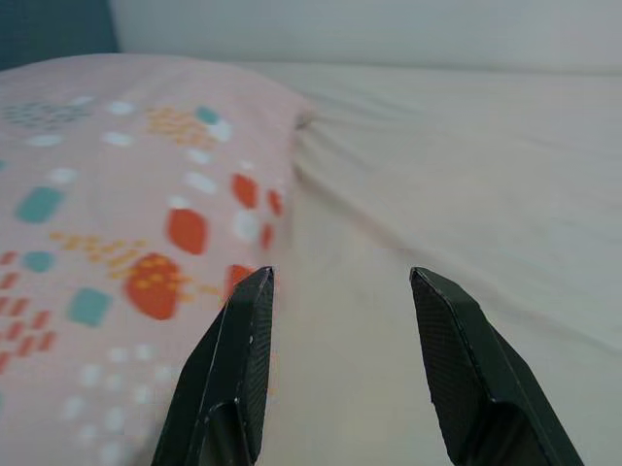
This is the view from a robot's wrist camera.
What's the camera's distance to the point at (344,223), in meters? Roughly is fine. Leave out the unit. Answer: 0.42
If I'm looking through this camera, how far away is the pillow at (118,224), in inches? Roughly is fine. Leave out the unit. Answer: 9
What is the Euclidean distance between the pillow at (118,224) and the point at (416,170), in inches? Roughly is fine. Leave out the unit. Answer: 15
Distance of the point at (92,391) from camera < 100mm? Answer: nope
